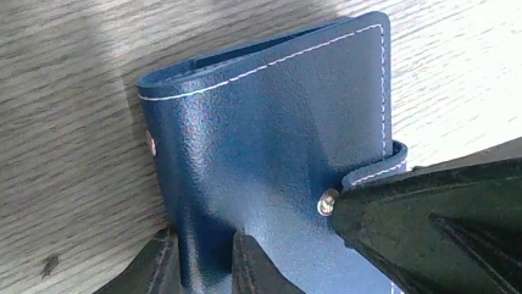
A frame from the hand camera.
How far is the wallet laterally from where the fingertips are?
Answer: Right 1.7 centimetres.
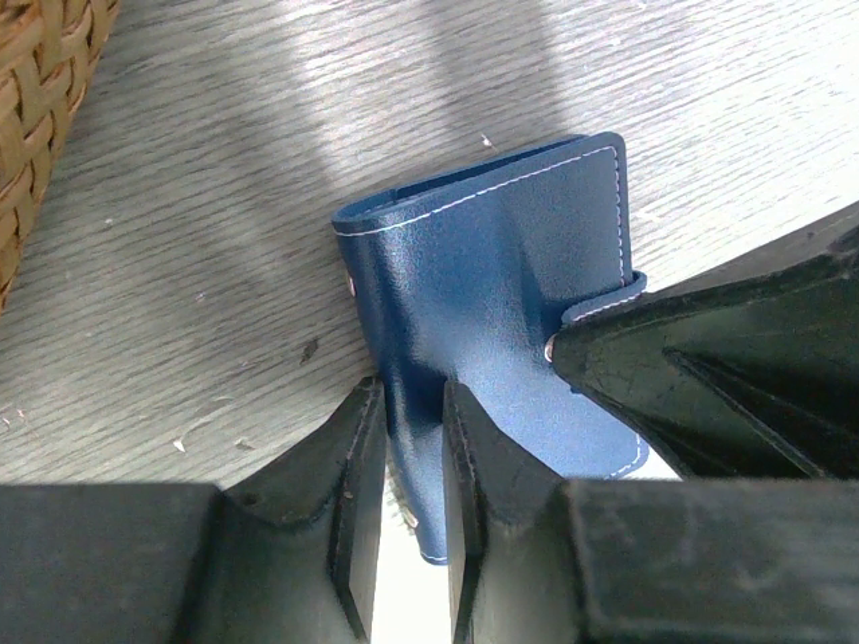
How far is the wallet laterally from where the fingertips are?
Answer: Right 1.8 centimetres.
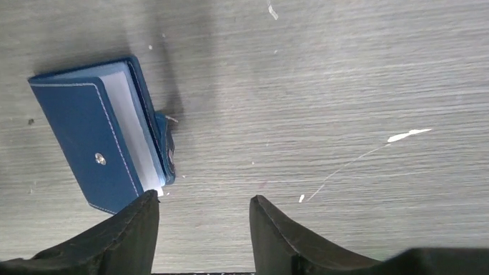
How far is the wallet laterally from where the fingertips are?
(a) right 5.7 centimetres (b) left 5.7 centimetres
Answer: b
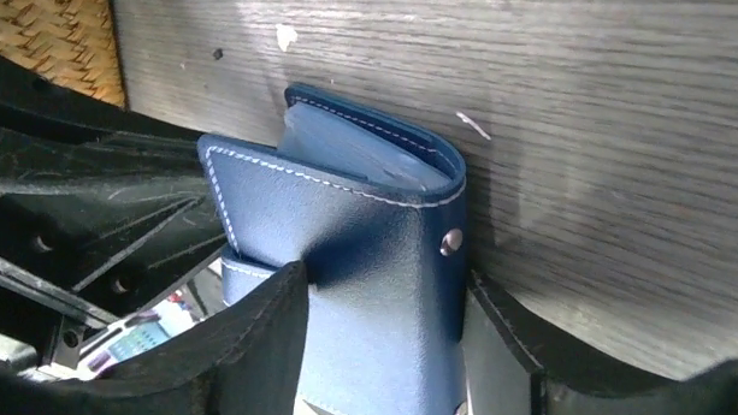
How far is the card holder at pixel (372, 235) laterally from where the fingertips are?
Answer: Left 0.2 centimetres.
